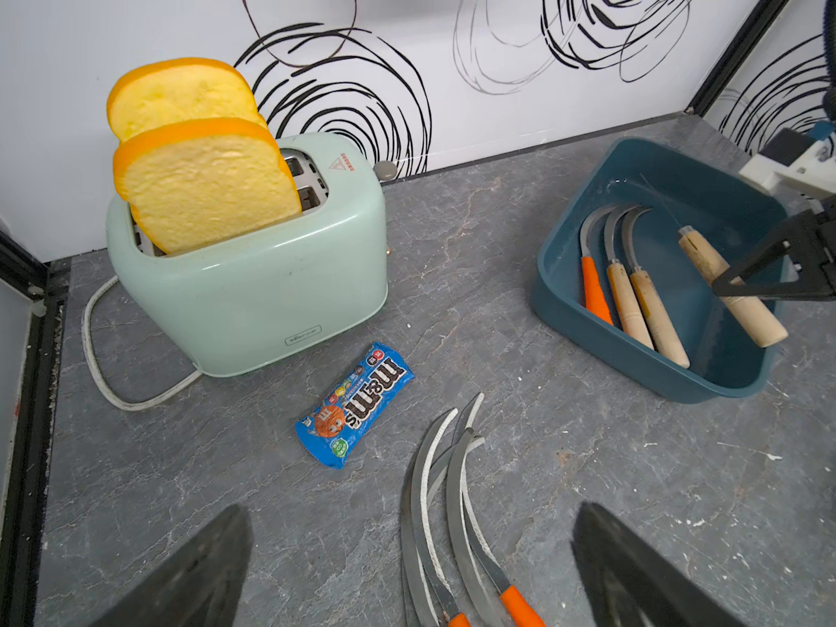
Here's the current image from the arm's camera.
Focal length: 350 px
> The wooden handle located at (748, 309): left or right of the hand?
Right
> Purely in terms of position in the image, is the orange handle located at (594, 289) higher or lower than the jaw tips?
Higher
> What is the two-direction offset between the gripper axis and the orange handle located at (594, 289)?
Right: 9.2 in, down: 3.4 in
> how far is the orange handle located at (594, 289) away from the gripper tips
17.1 in
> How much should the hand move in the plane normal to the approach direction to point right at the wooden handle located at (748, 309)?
Right: 13.0 in, down: 2.4 in
